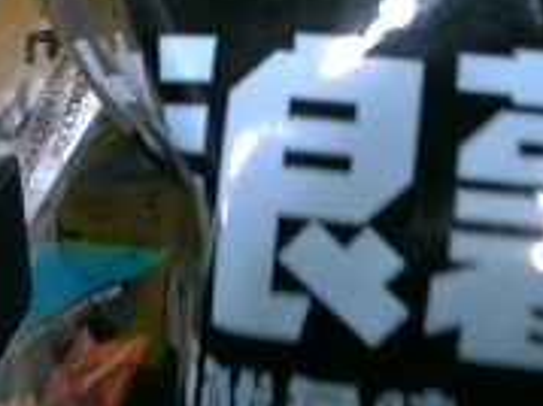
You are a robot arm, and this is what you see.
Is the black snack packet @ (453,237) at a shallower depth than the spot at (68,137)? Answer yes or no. Yes.
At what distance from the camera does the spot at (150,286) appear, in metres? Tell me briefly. Relative to the camera, the spot at (150,286) sits at a depth of 0.093 m.
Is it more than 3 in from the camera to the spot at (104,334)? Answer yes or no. Yes.
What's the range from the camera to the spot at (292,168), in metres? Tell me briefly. The z-distance from the camera to the spot at (292,168) is 0.048 m.
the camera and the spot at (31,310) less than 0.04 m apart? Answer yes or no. No.
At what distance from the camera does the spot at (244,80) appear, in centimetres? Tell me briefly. The range from the camera to the spot at (244,80) is 4.8 cm.
